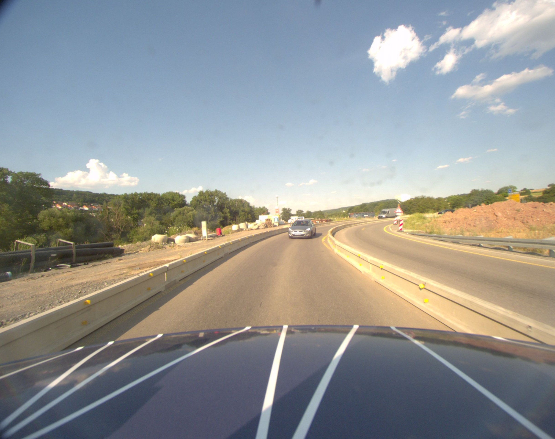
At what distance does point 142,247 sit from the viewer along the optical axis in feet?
56.4

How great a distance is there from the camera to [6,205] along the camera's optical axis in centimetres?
6791

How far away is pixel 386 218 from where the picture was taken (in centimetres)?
4307

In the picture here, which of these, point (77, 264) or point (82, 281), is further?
point (77, 264)

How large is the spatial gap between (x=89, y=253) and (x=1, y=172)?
9865 centimetres

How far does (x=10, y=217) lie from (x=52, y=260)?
9340cm

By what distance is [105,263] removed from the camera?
12131 millimetres

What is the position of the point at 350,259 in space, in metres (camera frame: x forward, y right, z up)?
(6.86, 2.47, -1.32)

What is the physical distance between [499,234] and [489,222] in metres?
2.67

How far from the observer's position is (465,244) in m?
9.76

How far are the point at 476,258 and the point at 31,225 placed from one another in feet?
370

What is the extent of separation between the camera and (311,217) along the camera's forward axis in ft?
239

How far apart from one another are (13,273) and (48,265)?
108 centimetres

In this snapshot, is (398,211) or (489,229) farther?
(398,211)

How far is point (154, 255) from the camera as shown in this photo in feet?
45.3

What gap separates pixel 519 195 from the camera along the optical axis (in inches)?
1692

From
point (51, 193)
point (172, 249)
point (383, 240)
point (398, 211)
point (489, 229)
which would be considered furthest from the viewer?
point (51, 193)

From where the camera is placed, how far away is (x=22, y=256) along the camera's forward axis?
10.0m

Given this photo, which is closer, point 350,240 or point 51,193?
point 350,240

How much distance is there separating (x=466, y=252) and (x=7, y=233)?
110026mm

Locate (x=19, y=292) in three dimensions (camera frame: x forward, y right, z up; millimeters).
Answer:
(7232, -8485, -2402)

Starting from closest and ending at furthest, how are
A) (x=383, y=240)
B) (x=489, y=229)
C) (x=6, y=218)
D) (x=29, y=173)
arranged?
(x=383, y=240)
(x=489, y=229)
(x=6, y=218)
(x=29, y=173)

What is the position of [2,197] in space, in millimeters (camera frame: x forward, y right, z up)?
(69755, -86712, 6821)
